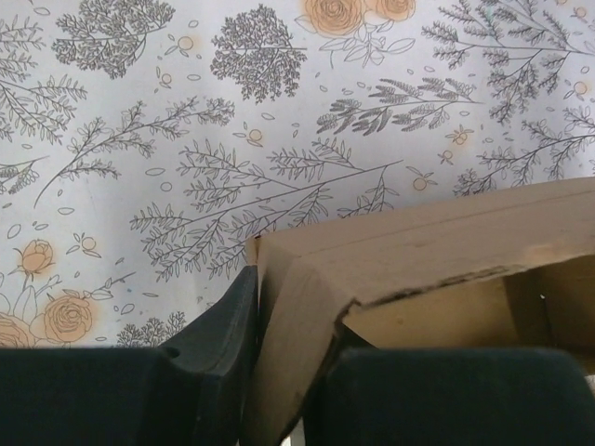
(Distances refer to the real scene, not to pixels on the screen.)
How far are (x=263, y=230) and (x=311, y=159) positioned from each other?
0.176 feet

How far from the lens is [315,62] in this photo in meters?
0.26

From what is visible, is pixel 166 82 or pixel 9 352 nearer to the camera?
pixel 9 352

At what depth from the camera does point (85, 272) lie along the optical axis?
223 millimetres

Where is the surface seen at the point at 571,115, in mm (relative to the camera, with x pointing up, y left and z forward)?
(72, -184, 277)

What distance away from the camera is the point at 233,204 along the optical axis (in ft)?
0.79

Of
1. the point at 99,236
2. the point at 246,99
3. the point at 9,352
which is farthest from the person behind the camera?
the point at 246,99

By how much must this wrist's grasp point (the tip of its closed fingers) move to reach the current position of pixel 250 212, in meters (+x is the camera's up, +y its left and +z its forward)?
(0.027, 0.019, 0.091)

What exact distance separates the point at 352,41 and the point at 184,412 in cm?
26.1

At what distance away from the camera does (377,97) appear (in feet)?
0.85

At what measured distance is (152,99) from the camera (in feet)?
0.78

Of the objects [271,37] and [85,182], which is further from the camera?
[271,37]

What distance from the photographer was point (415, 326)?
243mm

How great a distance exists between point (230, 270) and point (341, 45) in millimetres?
160

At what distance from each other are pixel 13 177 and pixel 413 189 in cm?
24.0

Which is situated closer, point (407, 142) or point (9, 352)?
point (9, 352)

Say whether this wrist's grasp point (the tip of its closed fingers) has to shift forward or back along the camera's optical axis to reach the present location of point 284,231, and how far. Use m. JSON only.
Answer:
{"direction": "forward", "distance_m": 0.049}

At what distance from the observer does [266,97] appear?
0.25m

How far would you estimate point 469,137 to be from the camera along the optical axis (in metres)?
0.27

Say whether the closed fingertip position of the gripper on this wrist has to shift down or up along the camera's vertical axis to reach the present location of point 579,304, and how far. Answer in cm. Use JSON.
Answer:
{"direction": "down", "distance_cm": 2.6}

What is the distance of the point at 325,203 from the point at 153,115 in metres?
0.12

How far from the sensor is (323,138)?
0.824 feet

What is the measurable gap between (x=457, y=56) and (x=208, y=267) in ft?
0.70

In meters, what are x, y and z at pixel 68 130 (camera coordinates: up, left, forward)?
(0.055, 0.136, 0.230)

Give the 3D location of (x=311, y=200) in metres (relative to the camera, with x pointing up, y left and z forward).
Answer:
(0.014, -0.008, 0.246)

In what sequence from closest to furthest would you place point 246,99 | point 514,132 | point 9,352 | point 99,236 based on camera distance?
point 9,352
point 99,236
point 246,99
point 514,132

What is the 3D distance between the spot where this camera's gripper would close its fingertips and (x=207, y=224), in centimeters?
10.0
